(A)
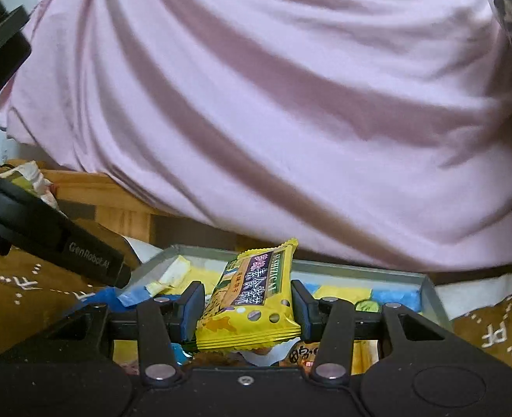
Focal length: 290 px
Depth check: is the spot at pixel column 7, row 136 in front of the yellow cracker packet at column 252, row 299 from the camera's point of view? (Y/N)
N
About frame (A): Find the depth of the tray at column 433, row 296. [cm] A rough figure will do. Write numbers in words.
Twenty-eight centimetres
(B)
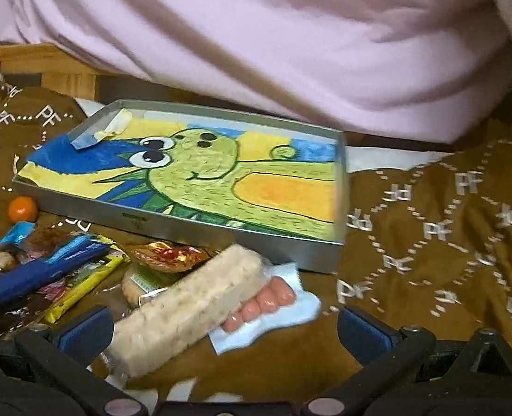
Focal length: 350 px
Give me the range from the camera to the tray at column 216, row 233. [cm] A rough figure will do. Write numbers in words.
Twenty-nine centimetres
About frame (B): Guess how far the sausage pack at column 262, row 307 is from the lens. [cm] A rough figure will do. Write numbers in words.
Twenty-six centimetres
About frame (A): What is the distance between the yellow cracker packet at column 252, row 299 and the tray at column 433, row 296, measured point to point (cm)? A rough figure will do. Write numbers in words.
Twenty-six centimetres
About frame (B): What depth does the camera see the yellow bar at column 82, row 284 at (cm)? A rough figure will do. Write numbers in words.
Twenty-four centimetres
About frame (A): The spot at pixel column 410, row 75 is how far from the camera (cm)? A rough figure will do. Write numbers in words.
Thirty-eight centimetres
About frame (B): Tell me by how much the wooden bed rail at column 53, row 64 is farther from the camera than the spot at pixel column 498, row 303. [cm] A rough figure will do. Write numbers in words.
Twenty-five centimetres
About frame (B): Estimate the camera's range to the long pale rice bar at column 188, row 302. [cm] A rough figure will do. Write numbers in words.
Twenty-two centimetres
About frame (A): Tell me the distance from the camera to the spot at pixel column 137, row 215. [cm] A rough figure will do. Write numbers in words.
Forty-four centimetres
